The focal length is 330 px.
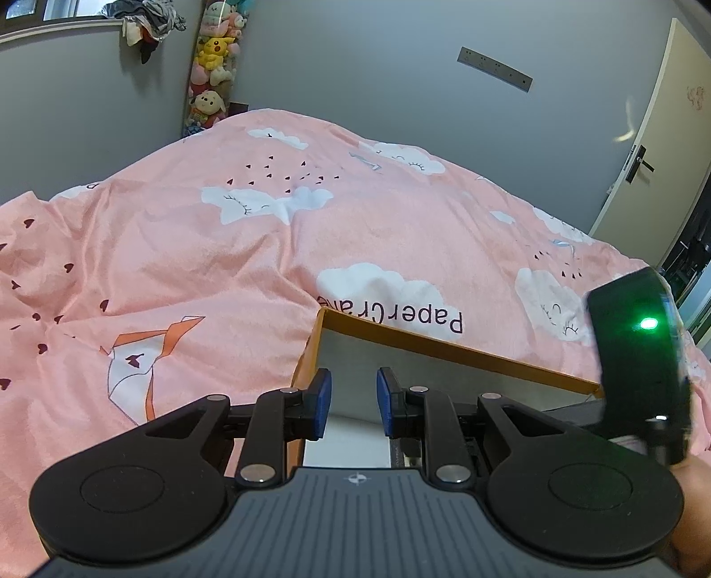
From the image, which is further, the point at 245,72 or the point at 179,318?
the point at 245,72

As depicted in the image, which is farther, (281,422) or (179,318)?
(179,318)

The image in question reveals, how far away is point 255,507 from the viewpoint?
4.9 centimetres

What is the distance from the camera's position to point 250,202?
1.691 feet

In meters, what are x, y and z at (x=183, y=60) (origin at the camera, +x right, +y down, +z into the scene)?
(-0.942, -1.255, 1.324)

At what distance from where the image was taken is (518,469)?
5.6 centimetres

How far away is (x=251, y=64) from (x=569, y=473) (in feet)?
6.865

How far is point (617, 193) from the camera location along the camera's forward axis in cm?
148.1

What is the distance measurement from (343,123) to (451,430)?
6.195 ft

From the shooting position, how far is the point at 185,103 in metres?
1.541

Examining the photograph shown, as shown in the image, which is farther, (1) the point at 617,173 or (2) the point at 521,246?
(1) the point at 617,173

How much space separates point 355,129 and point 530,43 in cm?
113.6

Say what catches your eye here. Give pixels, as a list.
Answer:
- door (659, 146)

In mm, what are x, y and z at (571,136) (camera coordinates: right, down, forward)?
(1228, -881, 1468)

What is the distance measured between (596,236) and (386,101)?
4.926 feet

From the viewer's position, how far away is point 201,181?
1.708 ft

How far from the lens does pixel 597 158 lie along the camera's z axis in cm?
148.0

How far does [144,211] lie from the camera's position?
1.266ft
